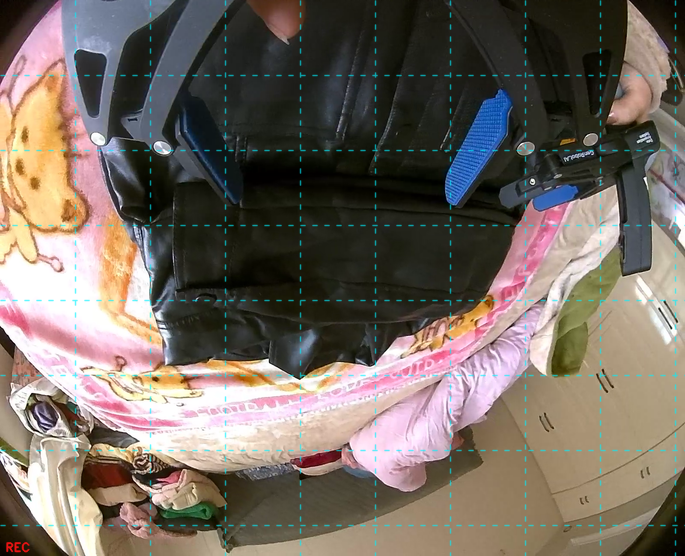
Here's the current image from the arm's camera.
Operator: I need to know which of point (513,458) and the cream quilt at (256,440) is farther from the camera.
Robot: point (513,458)
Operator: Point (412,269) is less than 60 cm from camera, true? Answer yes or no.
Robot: Yes.
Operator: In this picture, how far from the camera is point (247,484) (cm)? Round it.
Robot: 126
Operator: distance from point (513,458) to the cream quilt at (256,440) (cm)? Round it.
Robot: 255
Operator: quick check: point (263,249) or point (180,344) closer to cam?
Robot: point (263,249)
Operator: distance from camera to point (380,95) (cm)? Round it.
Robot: 15
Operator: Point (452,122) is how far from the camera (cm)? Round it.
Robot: 18
